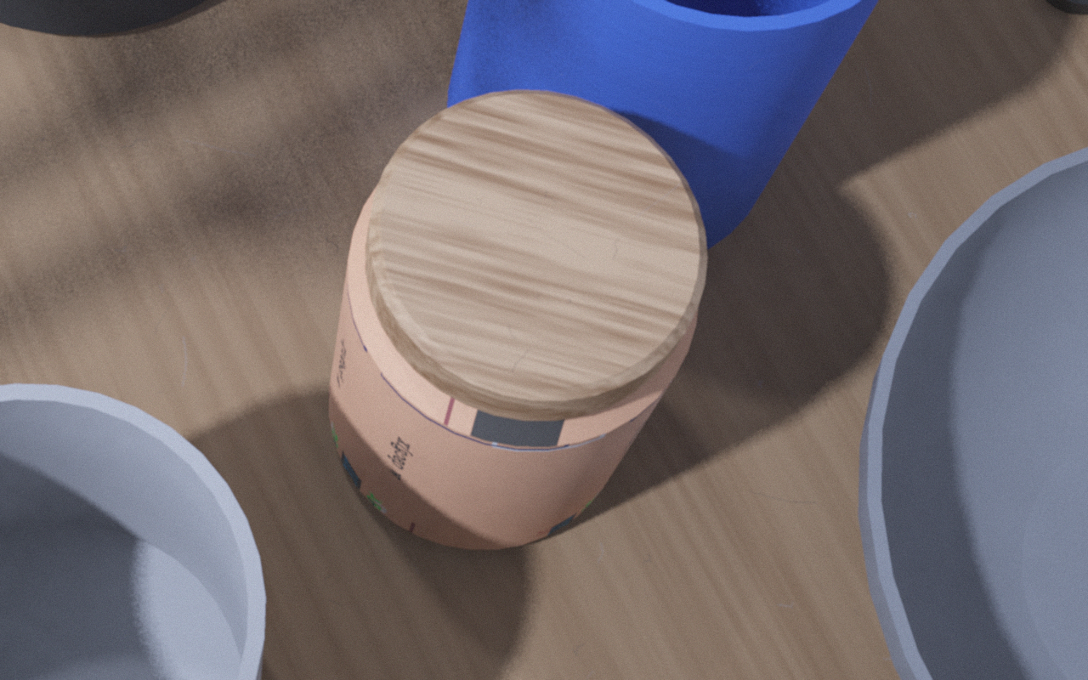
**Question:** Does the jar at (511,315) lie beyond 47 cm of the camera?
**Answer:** no

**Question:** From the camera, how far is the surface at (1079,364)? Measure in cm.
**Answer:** approx. 44.6 cm

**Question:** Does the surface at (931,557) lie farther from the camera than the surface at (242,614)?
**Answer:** yes

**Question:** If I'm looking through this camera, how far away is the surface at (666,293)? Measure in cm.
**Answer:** approx. 33.4 cm

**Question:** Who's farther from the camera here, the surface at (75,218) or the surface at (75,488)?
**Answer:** the surface at (75,218)

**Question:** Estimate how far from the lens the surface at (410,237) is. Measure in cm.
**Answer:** approx. 32.9 cm

